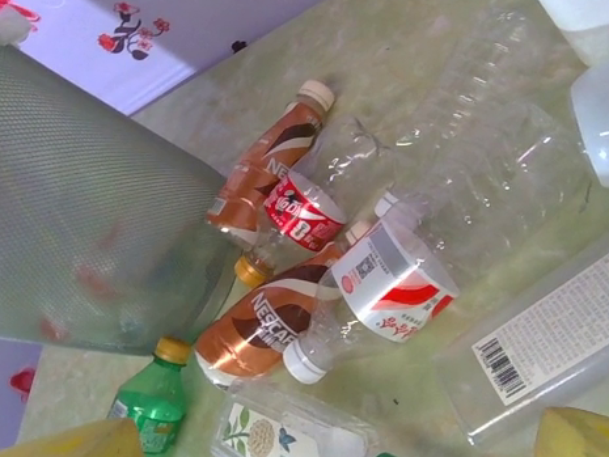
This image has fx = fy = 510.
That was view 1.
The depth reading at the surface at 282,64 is 22.7 in.
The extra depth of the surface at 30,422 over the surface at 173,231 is 9.8 in.
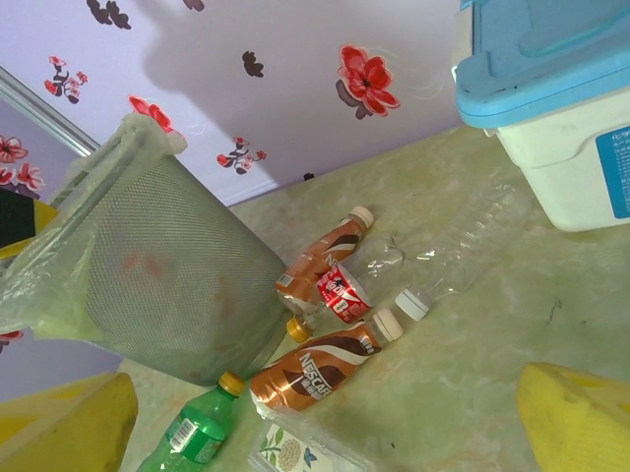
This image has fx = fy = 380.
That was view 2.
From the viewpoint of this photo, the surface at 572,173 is 11.2 in away.
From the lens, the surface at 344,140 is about 25.5 in away.
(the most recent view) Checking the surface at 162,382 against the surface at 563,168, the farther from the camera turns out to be the surface at 162,382.
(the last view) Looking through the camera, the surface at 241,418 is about 18.2 in away.
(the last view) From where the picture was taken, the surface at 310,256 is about 18.7 in away.
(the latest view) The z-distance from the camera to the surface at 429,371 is 13.9 in.
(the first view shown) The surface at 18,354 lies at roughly 31.3 in from the camera.
